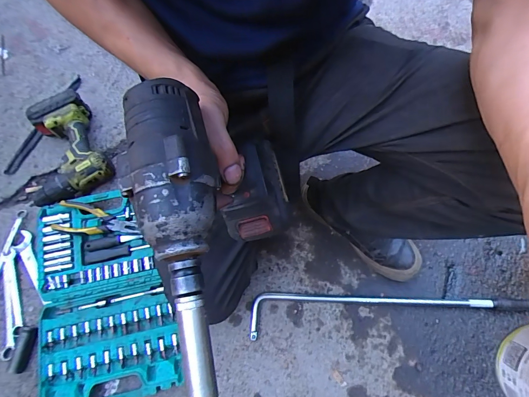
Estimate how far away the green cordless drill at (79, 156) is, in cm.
69.6
